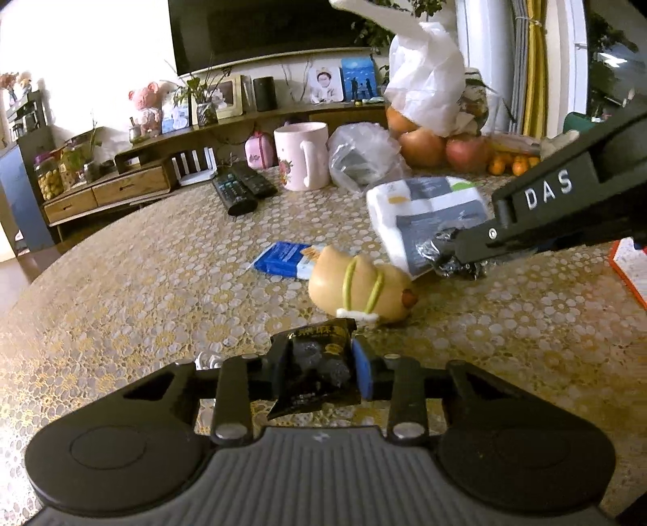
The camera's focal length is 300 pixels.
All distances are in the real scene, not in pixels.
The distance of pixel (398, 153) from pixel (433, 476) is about 17.8 in.
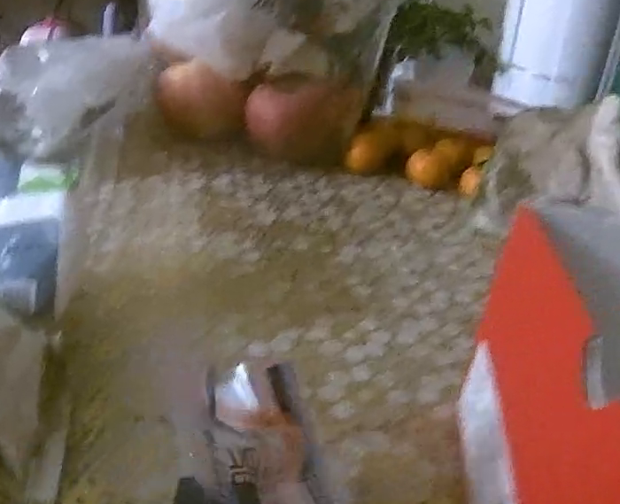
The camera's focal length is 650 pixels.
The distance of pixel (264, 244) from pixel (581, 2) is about 56.2 in.
